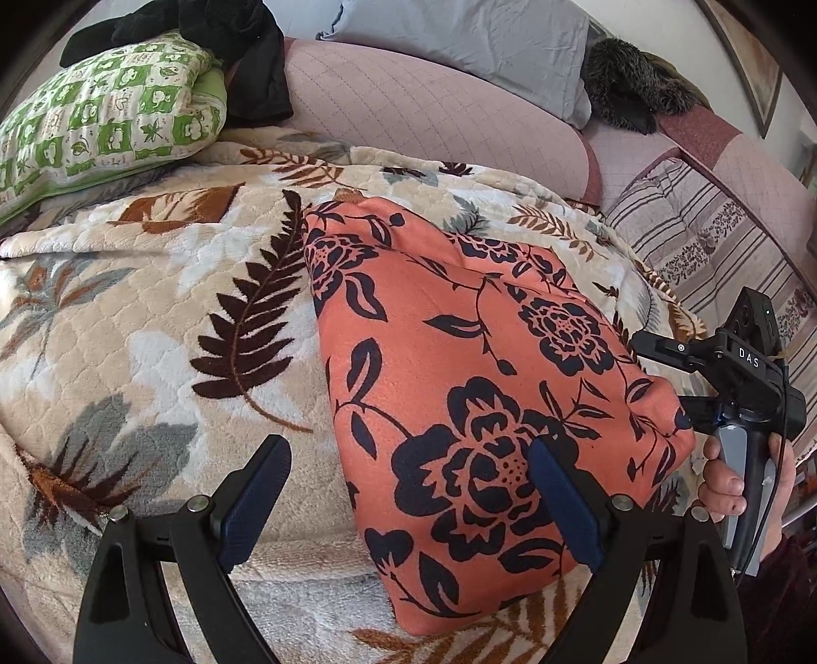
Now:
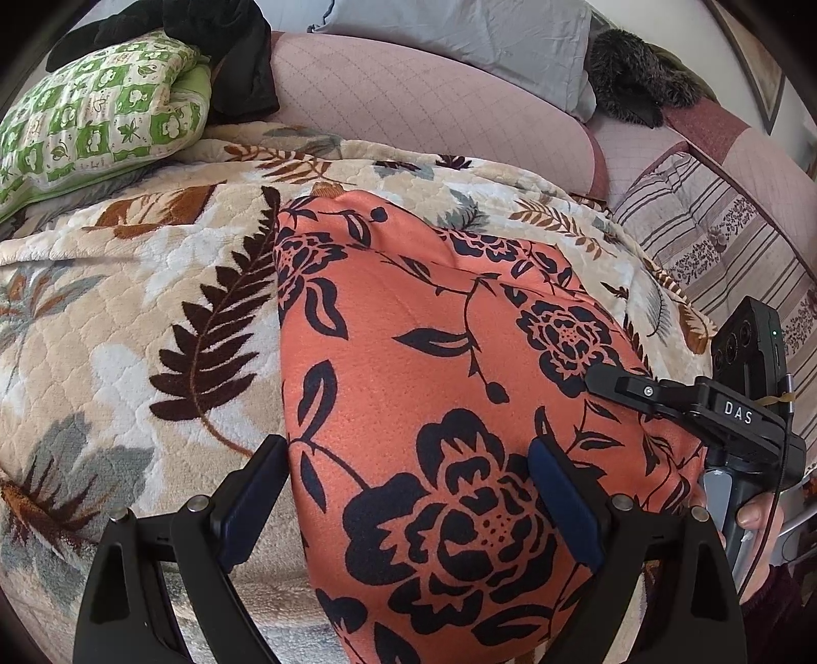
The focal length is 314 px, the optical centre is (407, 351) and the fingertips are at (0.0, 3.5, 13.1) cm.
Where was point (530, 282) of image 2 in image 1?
[529, 281]
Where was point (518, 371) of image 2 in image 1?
[522, 352]
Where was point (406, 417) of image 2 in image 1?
[437, 381]
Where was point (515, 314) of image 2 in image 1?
[517, 308]
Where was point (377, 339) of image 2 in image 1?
[410, 322]
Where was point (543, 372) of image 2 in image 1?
[543, 354]
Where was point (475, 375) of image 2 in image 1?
[487, 353]
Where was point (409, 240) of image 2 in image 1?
[423, 242]
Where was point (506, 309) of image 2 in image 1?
[509, 304]
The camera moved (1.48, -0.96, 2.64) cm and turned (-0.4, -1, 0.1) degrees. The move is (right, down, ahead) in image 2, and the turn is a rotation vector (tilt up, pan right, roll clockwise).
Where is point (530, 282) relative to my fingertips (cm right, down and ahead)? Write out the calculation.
Same point in image 1: (529, 281)
Lens distortion: small
Corrected for the turn = (529, 281) rotated by (0.4, 1, -0.1) degrees = (535, 278)
Disparity in x = 535 - 530 = 5 px, too small to triangulate
Estimated depth ~ 21.1 cm
Right of the camera ~ 9.0 cm
Down from the camera ~ -5.0 cm
From the fingertips = (right, down, depth) - fingertips = (9.0, -5.0, 21.1) - (0.0, 3.5, 13.1) = (9.0, -8.5, 8.0) cm
Between the fingers? no
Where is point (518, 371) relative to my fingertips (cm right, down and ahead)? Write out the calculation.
Same point in image 1: (522, 352)
Lens distortion: small
Corrected for the turn = (522, 352) rotated by (0.4, 1, -0.1) degrees = (528, 350)
Disparity in y = 350 - 371 = -21 px
Pixels from centre = 350 - 351 = -1 px
Depth = (focal length * move down - pixels from centre * move ahead) / disparity = (314 * (-0.96) - (-1) * 2.64) / (-21) = (-301.44 - (-2.64)) / (-21) = -298.8 / (-21) = 14.2 cm
Right of the camera ~ 5.3 cm
Down from the camera ~ 0.9 cm
From the fingertips = (right, down, depth) - fingertips = (5.3, 0.9, 14.2) - (0.0, 3.5, 13.1) = (5.3, -2.6, 1.1) cm
Between the fingers? no
